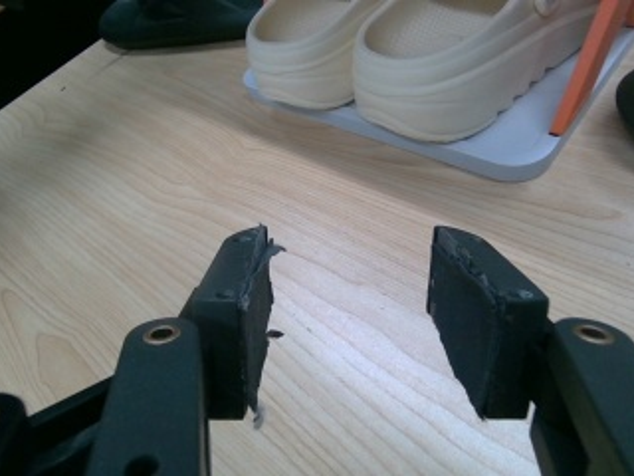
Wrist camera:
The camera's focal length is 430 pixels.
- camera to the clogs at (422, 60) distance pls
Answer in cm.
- Around 21.2 centimeters.
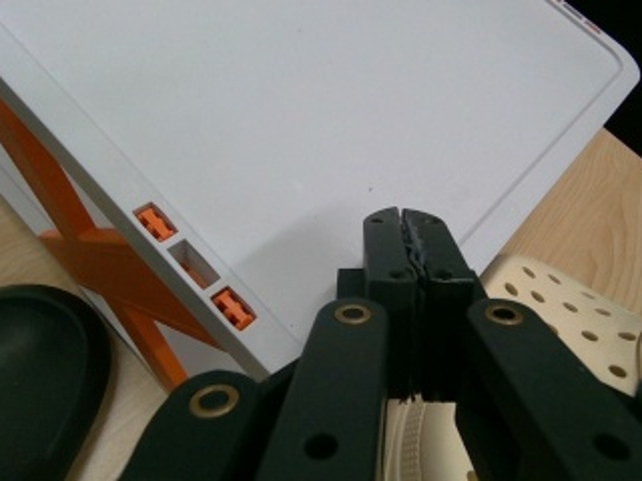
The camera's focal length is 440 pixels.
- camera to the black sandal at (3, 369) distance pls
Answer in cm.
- Around 20.9 centimeters.
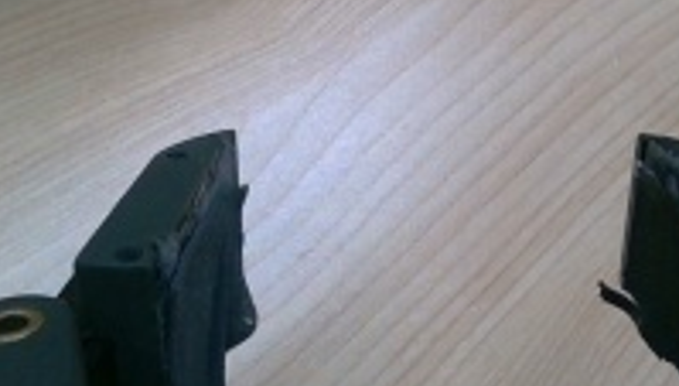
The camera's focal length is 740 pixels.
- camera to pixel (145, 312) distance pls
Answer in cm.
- Around 7.3 centimeters.
